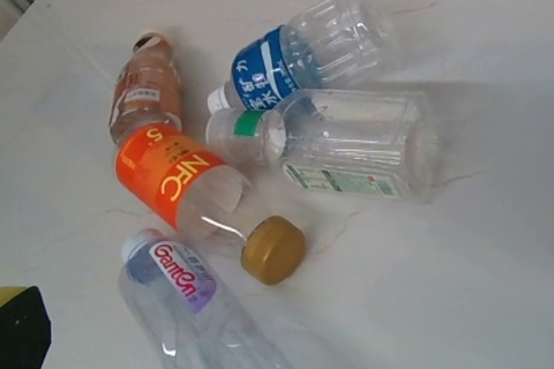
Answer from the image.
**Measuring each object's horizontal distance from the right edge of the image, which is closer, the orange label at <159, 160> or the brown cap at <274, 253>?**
The brown cap.

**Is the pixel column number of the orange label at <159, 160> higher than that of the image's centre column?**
No.

